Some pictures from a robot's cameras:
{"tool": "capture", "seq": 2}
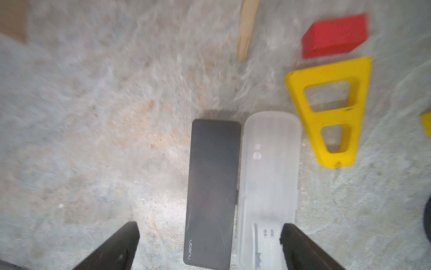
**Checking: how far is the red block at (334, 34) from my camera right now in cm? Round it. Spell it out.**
Eighteen centimetres

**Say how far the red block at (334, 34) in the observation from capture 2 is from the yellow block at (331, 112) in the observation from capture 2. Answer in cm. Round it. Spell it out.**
Nine centimetres

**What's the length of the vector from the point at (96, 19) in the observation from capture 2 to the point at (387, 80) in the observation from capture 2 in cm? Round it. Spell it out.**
Forty-four centimetres

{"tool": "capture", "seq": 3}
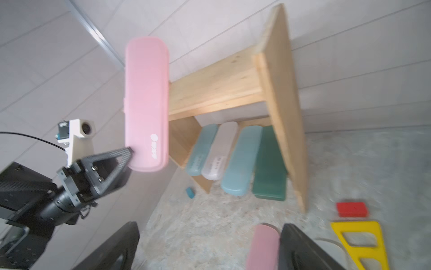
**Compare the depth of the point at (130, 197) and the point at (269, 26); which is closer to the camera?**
The point at (269, 26)

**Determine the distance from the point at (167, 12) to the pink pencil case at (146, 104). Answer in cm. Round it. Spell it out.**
Thirty-nine centimetres

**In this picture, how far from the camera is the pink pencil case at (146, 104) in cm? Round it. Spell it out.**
Twenty-six centimetres

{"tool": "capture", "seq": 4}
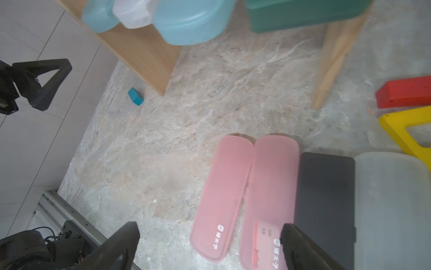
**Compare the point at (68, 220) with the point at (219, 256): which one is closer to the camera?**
The point at (219, 256)

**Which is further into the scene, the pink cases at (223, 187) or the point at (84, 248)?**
The point at (84, 248)

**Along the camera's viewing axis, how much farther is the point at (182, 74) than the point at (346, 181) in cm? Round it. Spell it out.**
Twenty-three centimetres

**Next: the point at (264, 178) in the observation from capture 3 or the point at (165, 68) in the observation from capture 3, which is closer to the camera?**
The point at (165, 68) in the observation from capture 3

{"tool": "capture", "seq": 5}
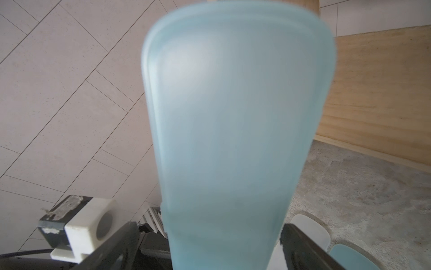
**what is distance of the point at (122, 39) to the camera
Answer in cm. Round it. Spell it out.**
Forty-four centimetres

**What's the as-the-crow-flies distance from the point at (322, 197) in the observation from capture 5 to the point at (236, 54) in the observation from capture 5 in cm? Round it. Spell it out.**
Forty-three centimetres

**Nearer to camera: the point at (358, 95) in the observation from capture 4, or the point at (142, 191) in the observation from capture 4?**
The point at (358, 95) in the observation from capture 4

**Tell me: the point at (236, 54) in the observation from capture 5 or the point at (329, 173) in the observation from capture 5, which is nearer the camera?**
The point at (236, 54) in the observation from capture 5

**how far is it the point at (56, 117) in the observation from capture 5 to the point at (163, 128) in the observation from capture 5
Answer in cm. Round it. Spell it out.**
Fifty-two centimetres

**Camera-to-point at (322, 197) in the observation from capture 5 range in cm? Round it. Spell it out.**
Thirty-six centimetres

